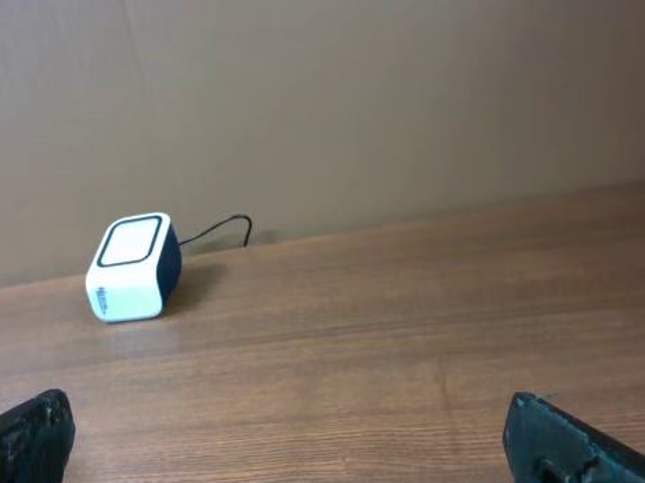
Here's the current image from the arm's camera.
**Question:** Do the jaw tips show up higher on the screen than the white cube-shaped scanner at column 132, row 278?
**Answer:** no

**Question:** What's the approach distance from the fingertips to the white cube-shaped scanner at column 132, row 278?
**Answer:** 0.369m

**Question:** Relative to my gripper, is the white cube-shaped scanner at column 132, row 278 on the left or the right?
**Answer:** left

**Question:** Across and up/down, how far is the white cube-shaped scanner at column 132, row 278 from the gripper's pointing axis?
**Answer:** 0.178m left; 0.169m down

